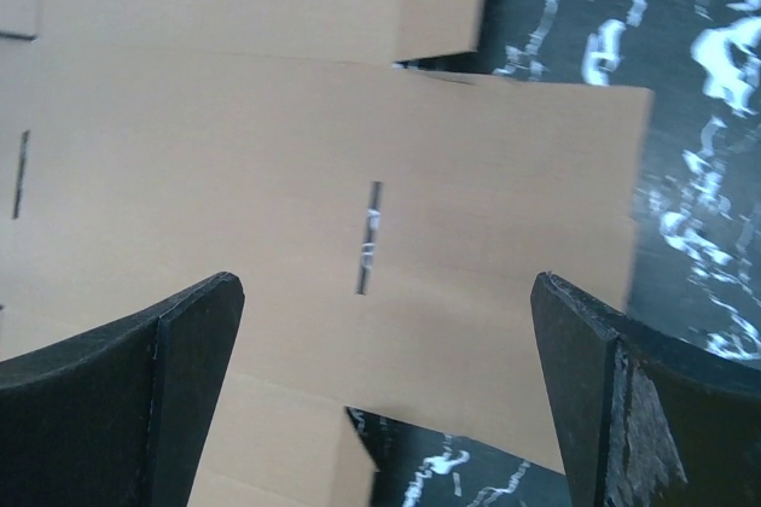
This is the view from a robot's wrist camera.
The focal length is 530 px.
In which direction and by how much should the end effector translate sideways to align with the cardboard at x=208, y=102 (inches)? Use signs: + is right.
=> -4.3
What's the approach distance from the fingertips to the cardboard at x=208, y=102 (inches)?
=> 6.7
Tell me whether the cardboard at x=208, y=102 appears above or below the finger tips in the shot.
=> above
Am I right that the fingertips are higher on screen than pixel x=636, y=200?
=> no
